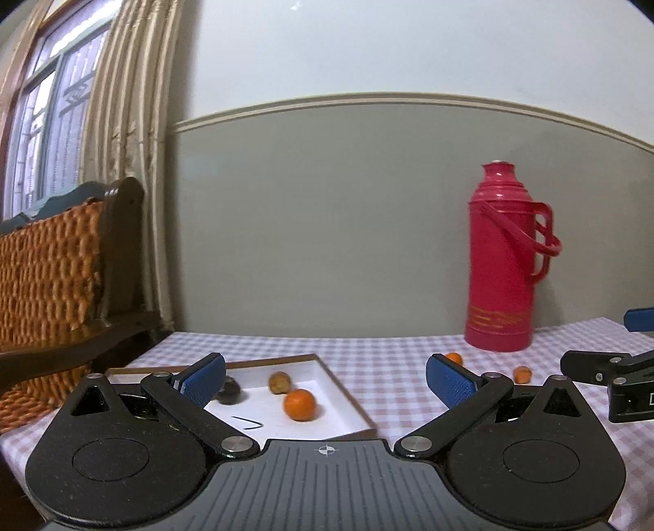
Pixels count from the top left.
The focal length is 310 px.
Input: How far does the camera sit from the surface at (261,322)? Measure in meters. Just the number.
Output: 0.711
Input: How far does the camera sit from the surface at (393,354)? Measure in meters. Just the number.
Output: 0.549
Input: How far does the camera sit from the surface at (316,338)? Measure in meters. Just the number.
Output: 0.645
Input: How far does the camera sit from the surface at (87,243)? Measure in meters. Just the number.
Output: 0.541
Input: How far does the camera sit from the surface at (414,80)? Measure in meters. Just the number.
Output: 0.602
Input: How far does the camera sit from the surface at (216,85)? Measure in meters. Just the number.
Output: 0.662
